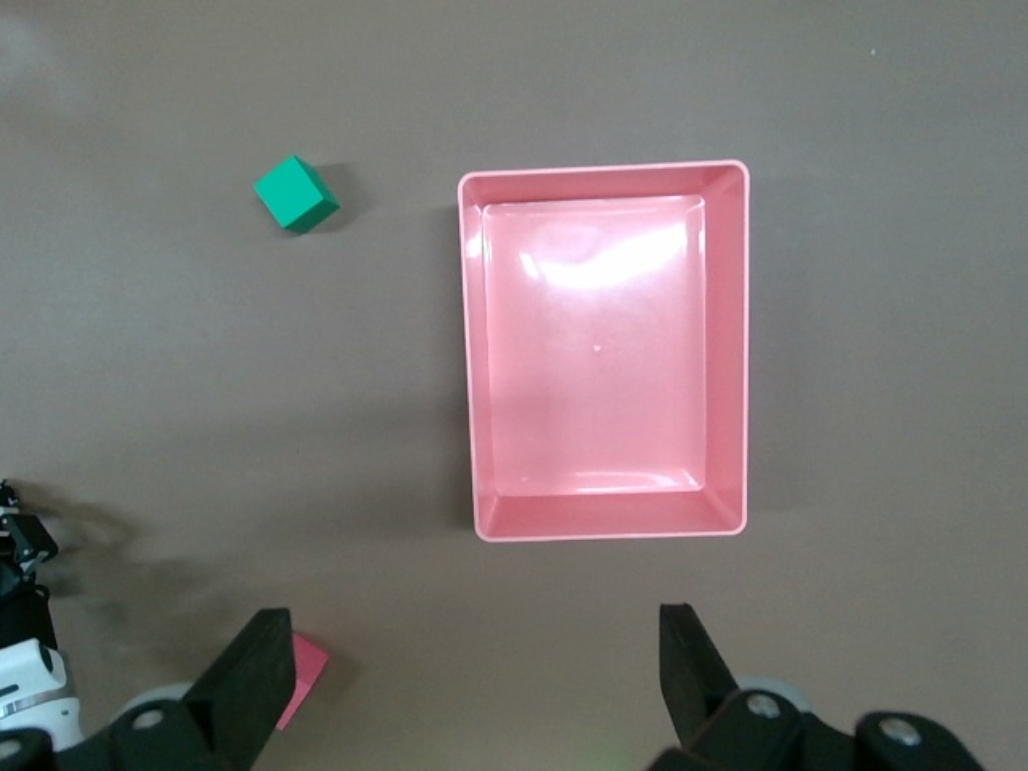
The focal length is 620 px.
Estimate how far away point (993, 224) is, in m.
0.597
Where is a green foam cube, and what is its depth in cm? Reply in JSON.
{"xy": [294, 193], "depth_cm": 57.1}
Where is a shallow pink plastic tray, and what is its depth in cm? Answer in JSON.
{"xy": [607, 273], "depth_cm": 61.8}
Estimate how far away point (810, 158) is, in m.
0.595
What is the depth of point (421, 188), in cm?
61.5
